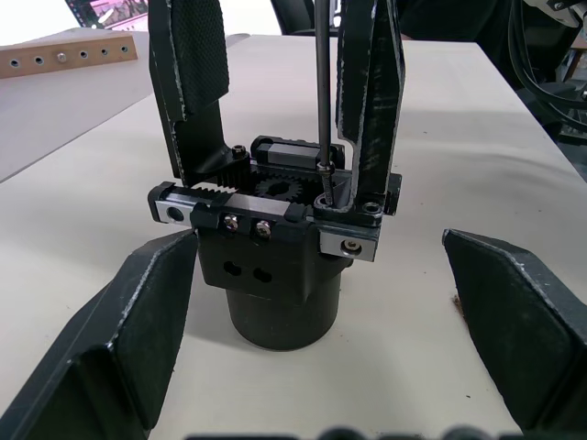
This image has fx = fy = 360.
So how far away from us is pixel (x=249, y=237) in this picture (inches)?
About 3.9 inches
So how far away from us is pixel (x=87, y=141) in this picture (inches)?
About 12.0 inches
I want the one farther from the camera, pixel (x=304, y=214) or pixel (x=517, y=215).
Pixel (x=517, y=215)
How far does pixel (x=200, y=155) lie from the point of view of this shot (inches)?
About 4.7 inches
